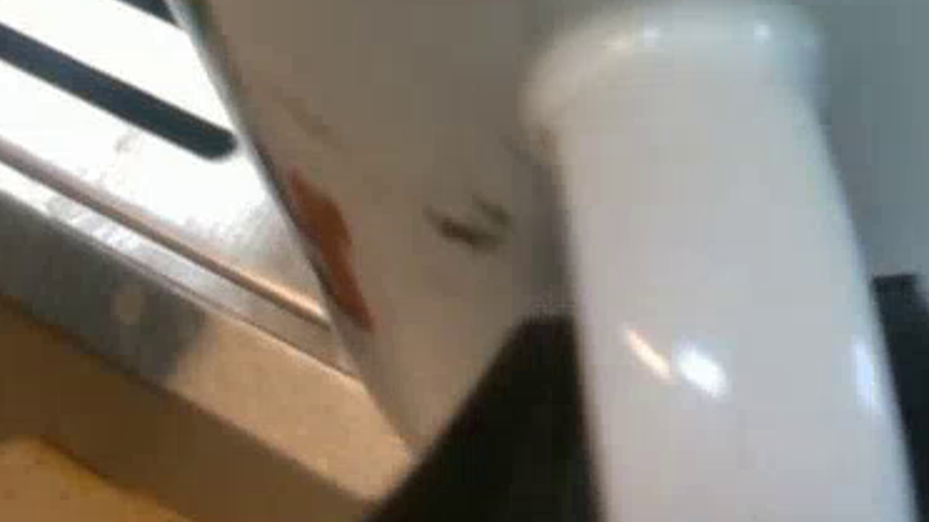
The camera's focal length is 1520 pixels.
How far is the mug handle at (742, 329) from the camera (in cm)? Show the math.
Real size ≈ 1.7 cm
Edge pixels: (581, 360), (875, 304)
Size in the image = √((875 − 581)² + (360 − 304)²) = 299 px
Distance from the camera = focal length × real size / size in the image = 1520 × 1.7 / 299 = 8.6 cm
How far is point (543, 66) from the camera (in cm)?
10.1
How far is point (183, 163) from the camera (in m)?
0.203
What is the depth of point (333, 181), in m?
0.122
